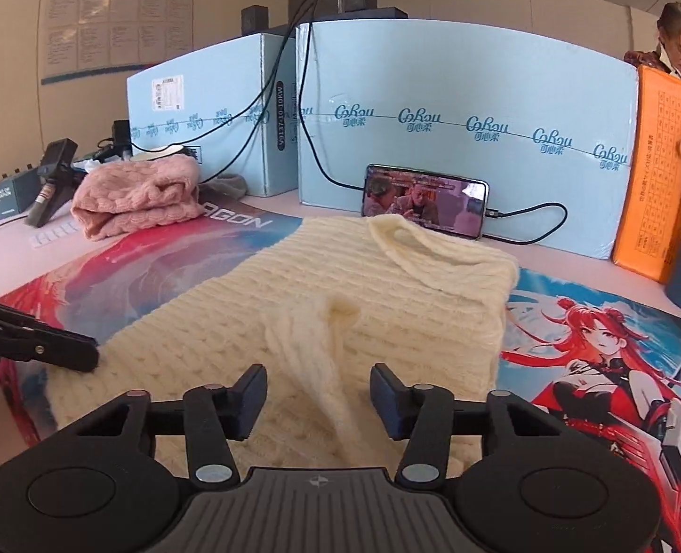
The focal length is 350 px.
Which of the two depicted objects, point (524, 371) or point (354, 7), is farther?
point (354, 7)

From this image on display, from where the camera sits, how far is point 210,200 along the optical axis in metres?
0.504

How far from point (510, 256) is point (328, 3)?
4.212 metres

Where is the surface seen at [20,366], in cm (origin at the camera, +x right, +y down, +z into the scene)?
(-23.8, 6.6, 17.5)

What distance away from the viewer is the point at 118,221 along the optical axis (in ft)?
1.360

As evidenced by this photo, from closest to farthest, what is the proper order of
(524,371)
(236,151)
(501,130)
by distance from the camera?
(524,371)
(501,130)
(236,151)

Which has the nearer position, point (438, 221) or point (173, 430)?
point (173, 430)

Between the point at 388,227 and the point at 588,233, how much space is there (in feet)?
1.008

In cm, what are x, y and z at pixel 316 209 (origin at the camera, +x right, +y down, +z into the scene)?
(-3.5, -9.8, 51.3)

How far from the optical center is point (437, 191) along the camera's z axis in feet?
1.411

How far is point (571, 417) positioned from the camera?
0.168 metres

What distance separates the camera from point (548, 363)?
215 millimetres

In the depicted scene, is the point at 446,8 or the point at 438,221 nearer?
the point at 438,221

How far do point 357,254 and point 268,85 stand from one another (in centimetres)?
34.4

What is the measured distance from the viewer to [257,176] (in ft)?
1.832

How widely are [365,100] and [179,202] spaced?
0.288 m

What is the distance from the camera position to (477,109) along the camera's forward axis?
383mm

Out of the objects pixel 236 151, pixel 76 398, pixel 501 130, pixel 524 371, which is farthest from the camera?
pixel 236 151

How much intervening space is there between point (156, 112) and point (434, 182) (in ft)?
2.023

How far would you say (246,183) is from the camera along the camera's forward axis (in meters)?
0.578

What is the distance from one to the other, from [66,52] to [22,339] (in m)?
2.253

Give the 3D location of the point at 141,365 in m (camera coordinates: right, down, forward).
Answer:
(-0.120, 0.054, 0.184)

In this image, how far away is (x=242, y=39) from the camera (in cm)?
45.8
